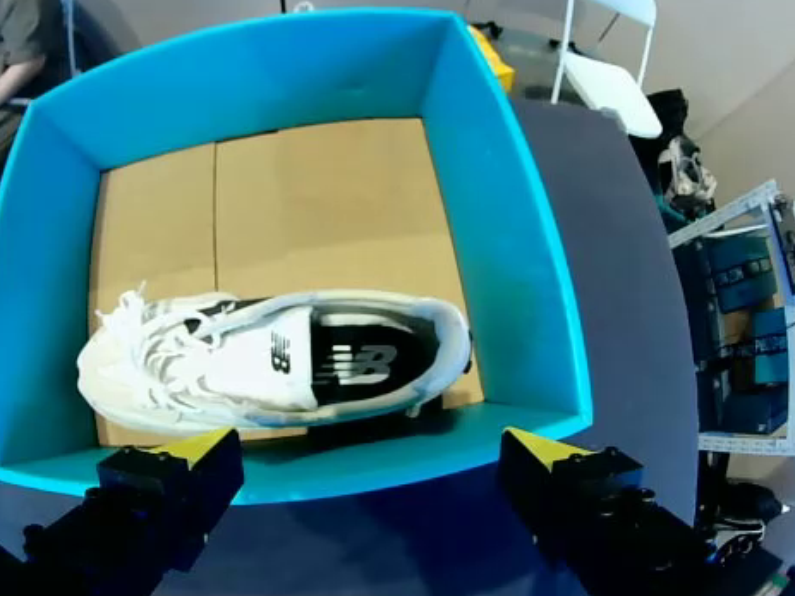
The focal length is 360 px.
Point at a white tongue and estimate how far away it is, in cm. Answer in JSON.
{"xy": [261, 364], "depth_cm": 18.1}
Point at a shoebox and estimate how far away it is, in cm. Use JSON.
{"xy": [330, 115], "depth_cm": 31.8}
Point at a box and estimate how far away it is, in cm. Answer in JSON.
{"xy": [349, 64], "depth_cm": 25.4}
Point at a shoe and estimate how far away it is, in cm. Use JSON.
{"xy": [306, 359], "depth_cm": 17.6}
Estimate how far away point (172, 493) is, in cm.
6.3
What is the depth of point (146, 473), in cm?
6.2
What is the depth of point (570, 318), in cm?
16.6
